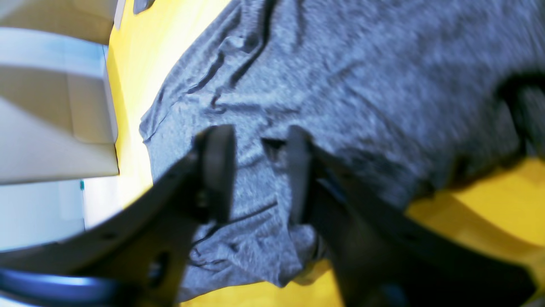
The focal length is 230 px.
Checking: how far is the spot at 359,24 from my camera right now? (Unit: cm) The camera is 16.4 cm from the spot at 359,24.
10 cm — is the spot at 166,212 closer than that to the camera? Yes
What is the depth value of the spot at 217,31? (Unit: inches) Approximately 11.1 in.
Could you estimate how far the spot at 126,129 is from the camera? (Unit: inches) Depth: 23.4 in.
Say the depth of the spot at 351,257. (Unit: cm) Roughly 7.3 cm.
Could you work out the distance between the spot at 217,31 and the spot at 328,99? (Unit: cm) Best guess: 18.3 cm.
